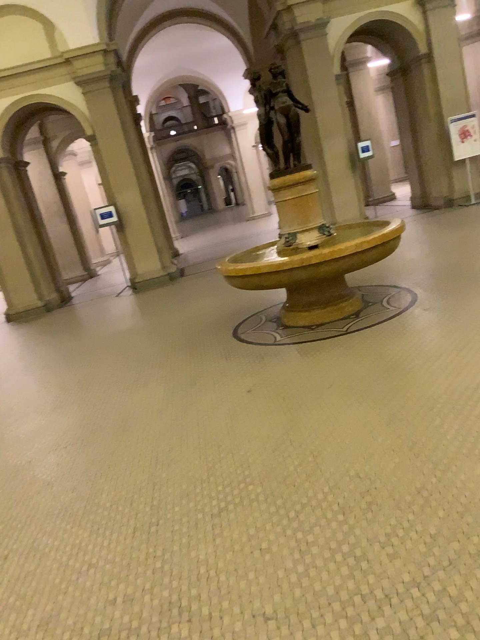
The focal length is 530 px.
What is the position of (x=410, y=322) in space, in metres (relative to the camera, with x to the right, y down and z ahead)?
(1.51, 0.08, 4.67)

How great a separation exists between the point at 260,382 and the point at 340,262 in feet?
4.48

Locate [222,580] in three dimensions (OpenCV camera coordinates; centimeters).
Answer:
(-7, 108, 214)

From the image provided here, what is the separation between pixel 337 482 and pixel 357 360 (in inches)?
65.9

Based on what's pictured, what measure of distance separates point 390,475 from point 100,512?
155cm

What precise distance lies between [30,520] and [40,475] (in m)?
0.57

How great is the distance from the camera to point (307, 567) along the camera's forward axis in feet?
6.87

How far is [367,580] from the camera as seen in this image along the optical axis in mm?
1963

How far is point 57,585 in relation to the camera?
7.84 feet

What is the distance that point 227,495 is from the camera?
2.73 meters

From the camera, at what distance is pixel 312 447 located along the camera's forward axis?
119 inches

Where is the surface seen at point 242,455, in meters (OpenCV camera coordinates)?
(0.02, 0.84, 3.13)

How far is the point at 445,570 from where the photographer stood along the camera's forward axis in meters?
1.92

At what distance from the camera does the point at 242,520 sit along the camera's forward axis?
2.49 m

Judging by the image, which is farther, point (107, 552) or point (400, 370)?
point (400, 370)

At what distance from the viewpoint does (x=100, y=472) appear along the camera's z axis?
11.0 feet

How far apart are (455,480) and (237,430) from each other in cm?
146

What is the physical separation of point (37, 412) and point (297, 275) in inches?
103

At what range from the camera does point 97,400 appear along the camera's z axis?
4.67 meters
